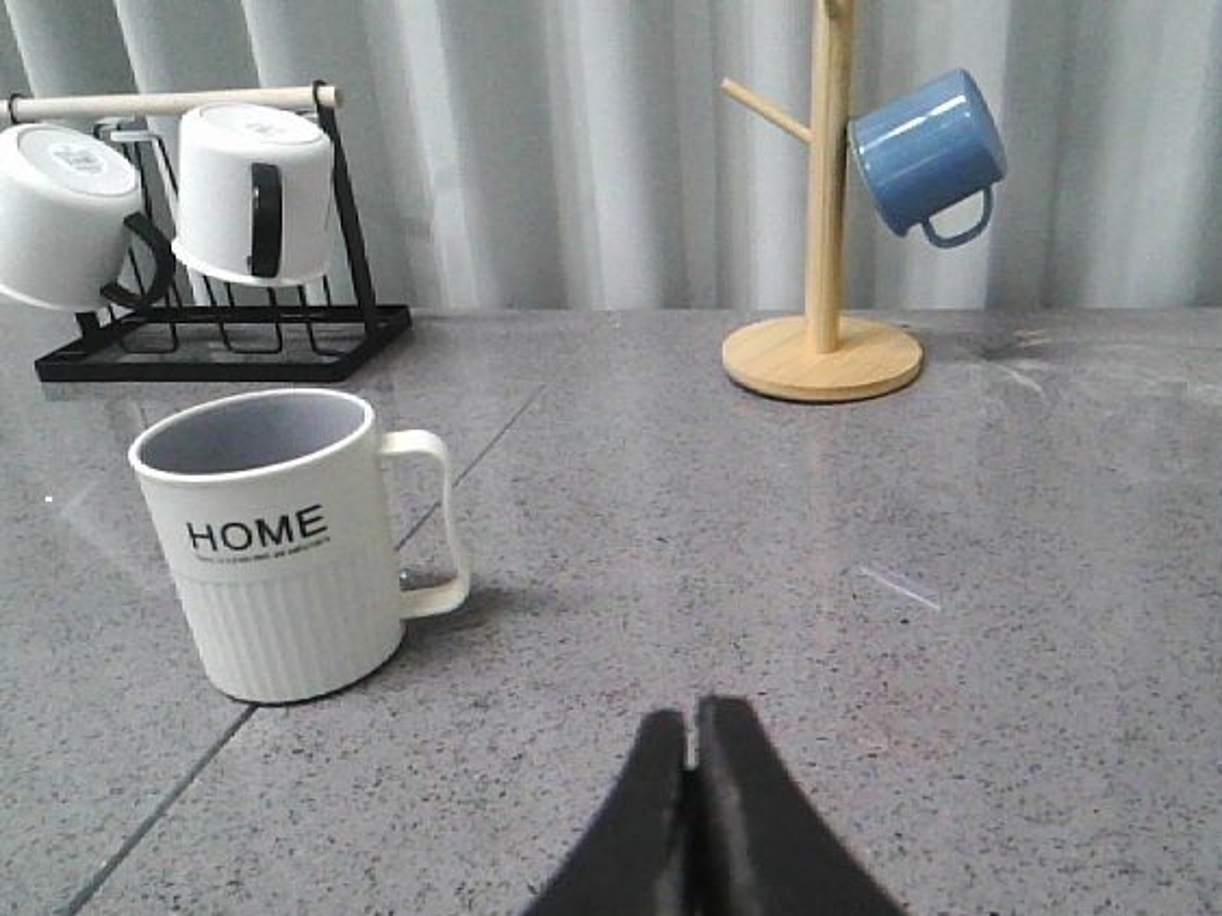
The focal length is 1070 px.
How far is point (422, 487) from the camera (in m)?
0.560
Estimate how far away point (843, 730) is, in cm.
36.7
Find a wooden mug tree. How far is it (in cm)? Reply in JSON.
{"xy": [817, 357], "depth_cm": 66.9}
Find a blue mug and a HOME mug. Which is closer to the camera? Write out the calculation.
Blue mug: pixel (927, 150), depth ≈ 58.3 cm
HOME mug: pixel (263, 487), depth ≈ 35.3 cm
Compare the depths: 35.3 < 58.3
Answer: HOME mug
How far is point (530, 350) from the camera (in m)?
0.753
